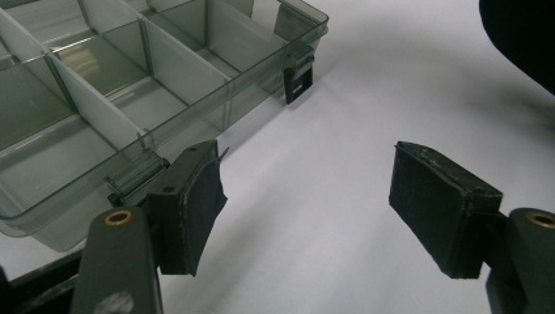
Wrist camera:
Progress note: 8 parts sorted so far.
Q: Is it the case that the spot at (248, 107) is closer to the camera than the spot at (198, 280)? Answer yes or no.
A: no
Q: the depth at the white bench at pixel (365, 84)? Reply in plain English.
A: 22.7 centimetres, roughly.
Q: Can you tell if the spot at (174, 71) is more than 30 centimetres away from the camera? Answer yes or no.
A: no
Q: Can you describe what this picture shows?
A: A robot gripper with two open black fingers is over a white surface, next to a clear plastic box divided into compartments.
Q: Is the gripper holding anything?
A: No, its fingers are open with nothing held between them.
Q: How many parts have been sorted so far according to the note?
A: 8 parts
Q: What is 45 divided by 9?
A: 5
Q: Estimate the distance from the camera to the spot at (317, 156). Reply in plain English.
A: Roughly 17.6 centimetres.
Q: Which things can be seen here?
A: A clear divided plastic box, two black gripper fingers, a white surface and a dark shape in the upper right corner.
